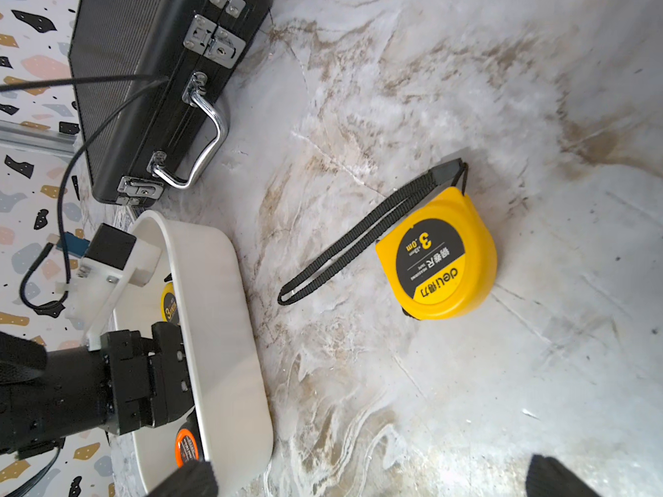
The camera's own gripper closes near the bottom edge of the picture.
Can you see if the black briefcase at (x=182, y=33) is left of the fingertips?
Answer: yep
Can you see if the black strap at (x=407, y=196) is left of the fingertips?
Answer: nope
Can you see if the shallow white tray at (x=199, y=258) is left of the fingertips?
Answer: yep
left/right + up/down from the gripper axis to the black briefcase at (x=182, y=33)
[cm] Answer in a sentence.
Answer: The in-plane displacement from the gripper axis to the black briefcase at (x=182, y=33) amounts to 15 cm left and 13 cm up.
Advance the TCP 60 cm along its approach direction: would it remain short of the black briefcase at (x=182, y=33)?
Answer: nope
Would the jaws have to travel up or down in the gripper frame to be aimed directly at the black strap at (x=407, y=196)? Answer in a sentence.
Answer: To aim directly at the black strap at (x=407, y=196), the end effector must shift, in its own frame, up.
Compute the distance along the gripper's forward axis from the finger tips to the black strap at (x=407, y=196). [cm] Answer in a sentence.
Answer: Along the gripper's pointing direction, the black strap at (x=407, y=196) lies ahead of the fingertips by 14 cm.
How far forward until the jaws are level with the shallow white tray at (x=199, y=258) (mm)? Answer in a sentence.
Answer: The fingertips would draw level with the shallow white tray at (x=199, y=258) after a forward move of 191 mm.
